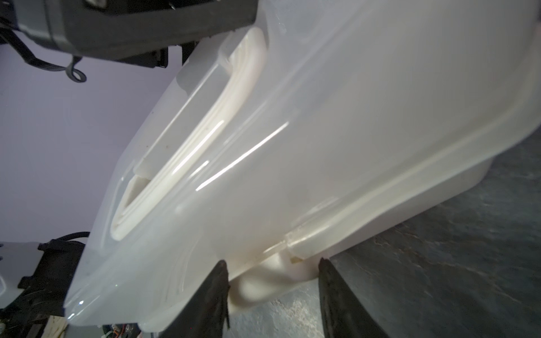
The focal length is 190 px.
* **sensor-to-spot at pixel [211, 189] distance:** 74 millimeters
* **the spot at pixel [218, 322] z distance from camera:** 81 millimeters
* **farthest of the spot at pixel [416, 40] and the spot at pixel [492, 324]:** The spot at pixel [492, 324]
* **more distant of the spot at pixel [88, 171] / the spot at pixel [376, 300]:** The spot at pixel [88, 171]
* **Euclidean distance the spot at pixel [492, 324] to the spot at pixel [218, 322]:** 127 millimeters
